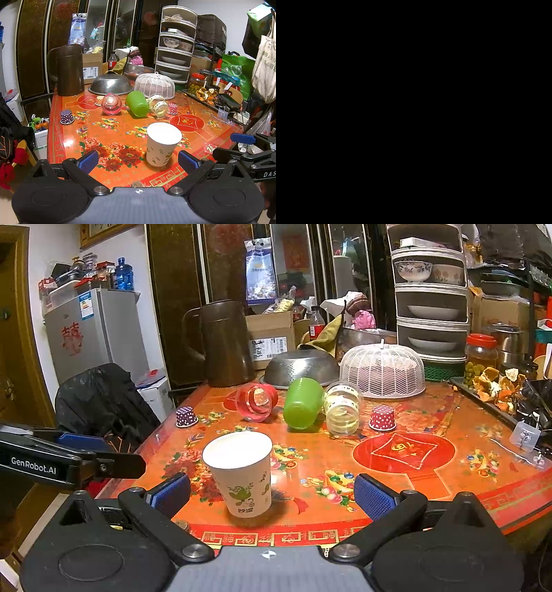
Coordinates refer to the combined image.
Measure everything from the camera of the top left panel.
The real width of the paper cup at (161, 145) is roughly 59 mm.
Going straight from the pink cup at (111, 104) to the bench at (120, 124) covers 83 mm.
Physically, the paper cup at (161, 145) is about 95 mm in length.
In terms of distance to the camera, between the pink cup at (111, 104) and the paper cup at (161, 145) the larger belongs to the pink cup.
